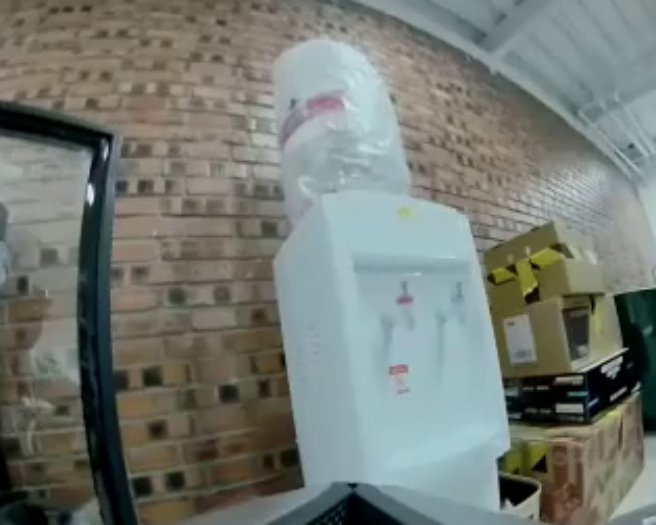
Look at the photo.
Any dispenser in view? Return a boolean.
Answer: true
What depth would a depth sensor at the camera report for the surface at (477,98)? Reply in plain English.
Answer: I'd say 1.793 m.
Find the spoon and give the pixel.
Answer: I can't find the spoon in this picture.
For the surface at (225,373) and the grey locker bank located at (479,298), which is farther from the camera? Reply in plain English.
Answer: I don't see any grey locker bank in this image.
